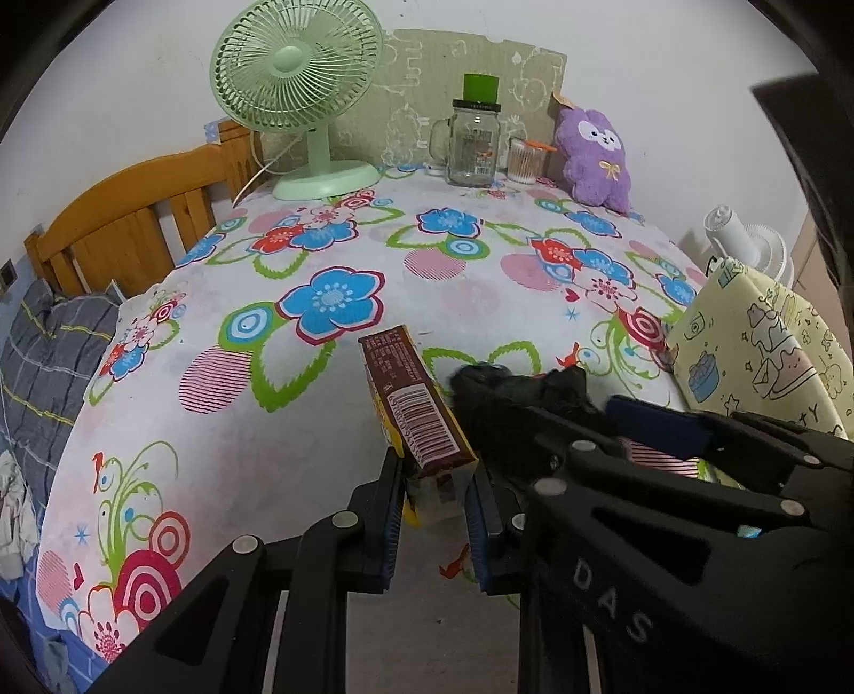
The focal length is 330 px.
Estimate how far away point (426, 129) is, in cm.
47.7
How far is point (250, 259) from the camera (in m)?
0.280
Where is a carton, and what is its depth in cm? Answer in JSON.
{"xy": [413, 405], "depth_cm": 10.9}
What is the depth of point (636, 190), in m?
0.553
